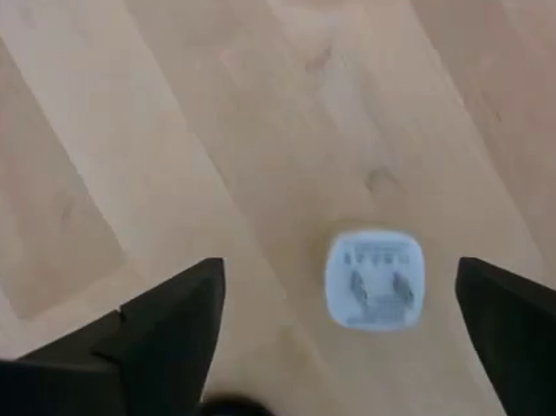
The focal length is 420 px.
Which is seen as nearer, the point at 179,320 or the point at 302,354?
the point at 179,320

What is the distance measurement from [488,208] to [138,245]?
0.135 m

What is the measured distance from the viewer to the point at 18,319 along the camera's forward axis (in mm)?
168

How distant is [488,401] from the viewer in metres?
0.159

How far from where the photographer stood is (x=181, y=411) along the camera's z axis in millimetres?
81

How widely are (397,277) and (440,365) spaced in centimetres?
4.6

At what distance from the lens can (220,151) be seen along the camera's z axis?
162 millimetres

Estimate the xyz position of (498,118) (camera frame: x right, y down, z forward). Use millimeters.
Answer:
(84, -34, 156)

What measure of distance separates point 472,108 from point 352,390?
0.118 m

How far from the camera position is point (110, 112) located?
6.46 inches

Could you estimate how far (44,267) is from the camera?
167mm

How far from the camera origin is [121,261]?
16.5 cm

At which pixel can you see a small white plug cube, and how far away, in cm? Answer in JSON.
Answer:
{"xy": [373, 278], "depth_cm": 14.3}

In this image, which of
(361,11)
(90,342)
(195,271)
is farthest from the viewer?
(361,11)

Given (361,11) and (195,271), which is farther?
(361,11)

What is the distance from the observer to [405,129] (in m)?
0.158

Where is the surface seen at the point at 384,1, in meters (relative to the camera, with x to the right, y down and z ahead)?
(0.041, -0.079, 0.157)
